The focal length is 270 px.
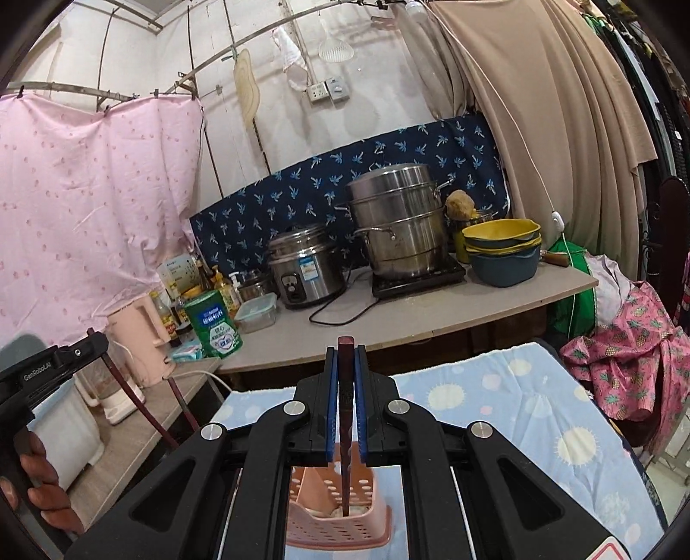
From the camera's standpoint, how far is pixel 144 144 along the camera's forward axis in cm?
78.7

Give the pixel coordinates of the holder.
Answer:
(337, 524)

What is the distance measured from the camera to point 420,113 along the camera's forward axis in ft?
3.258

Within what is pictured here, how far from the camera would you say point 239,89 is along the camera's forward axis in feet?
2.803

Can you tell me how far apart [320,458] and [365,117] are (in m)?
1.267

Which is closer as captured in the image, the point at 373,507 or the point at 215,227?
the point at 373,507

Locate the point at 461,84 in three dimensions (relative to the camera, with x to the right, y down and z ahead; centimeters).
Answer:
(47.5, -84.9, 78.6)

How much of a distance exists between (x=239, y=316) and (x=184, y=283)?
1.487 feet

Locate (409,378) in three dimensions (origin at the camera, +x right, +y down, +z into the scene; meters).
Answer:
(0.116, 0.163, 0.465)

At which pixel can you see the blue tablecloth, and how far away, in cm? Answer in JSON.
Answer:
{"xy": [518, 414], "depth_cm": 29.8}

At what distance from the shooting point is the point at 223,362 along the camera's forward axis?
27.40 inches

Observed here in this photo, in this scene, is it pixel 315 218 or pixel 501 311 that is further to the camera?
pixel 315 218

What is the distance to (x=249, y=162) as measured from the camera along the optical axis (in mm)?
1134

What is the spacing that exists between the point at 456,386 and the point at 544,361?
17.5cm

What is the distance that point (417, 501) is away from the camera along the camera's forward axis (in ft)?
0.137

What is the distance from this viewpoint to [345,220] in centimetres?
108.5

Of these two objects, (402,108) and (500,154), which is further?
(402,108)

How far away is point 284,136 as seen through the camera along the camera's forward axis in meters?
1.079

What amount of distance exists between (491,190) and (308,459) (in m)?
1.062
